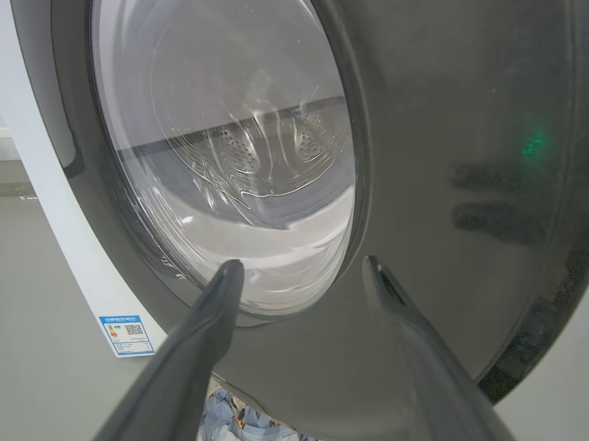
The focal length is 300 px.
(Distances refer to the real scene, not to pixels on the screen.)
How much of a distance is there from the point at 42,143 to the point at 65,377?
43.9cm

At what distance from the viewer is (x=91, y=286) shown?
484 mm

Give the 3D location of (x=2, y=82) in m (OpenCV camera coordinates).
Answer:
(-0.311, -0.147, 0.322)

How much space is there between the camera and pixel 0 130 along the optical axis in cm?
110.7

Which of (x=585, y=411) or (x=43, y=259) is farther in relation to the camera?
(x=43, y=259)

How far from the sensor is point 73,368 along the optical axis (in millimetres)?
580

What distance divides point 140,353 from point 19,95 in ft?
1.488

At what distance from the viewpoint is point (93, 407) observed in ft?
1.712

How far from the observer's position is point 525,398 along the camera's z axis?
0.519m

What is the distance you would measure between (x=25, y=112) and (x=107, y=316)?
331 mm

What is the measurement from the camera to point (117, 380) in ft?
1.845

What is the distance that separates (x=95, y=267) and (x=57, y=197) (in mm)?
119

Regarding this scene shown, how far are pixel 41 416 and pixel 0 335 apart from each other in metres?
0.247

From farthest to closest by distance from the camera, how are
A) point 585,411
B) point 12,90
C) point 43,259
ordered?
point 43,259 → point 585,411 → point 12,90

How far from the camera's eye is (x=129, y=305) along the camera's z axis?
1.677 feet

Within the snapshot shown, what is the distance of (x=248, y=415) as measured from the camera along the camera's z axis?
458mm

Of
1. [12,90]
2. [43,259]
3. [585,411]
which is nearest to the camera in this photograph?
[12,90]

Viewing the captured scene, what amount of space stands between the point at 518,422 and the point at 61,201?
78.4 cm

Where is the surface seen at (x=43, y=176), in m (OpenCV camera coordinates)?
(-0.312, -0.055, 0.387)

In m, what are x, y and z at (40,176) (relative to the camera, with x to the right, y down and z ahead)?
(-0.315, -0.055, 0.386)

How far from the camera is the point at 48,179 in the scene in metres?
0.389
